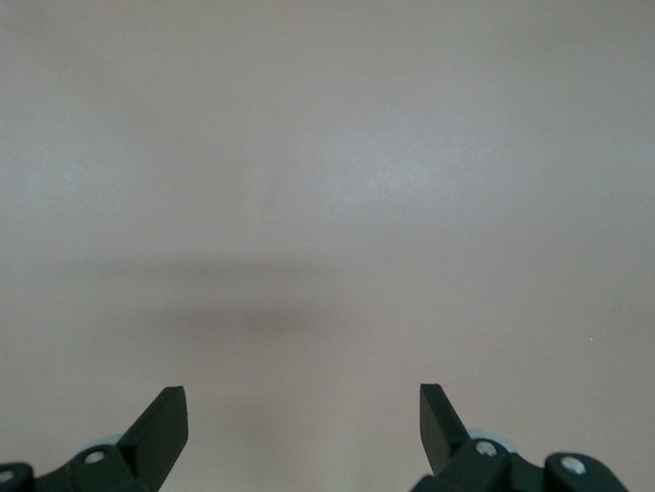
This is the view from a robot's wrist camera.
Depth to pixel (591, 261), please. (Unit: mm) Tell me briefly.
I'd say 634 mm.

From where this photo was taken, how far away is pixel (64, 192)? (Unit: mm) Tell me briefly.
Around 632 mm.

How far away from the viewer does pixel (31, 366) sit? (Unit: mm) Tell me briefly.
Depth: 665 mm.

I want to know how far pixel (31, 366) is from pixel (418, 345). (Unit: mm) Tell me briefly.
653 mm or so.

Measure pixel (378, 30) to pixel (563, 283), straight line. (Unit: mm) Tell me briefly.
Just about 496 mm.

Tell me the distance from the viewpoint to pixel (378, 30). (Unit: mm) Tell me briefly.
Around 601 mm.

What is the distance between the camera and pixel (412, 189)? (Unit: mm) Tell me briefly.
Close to 625 mm.

Camera-to-pixel (418, 345) range? (Unit: mm) Tell me briefly.
Its depth is about 653 mm.

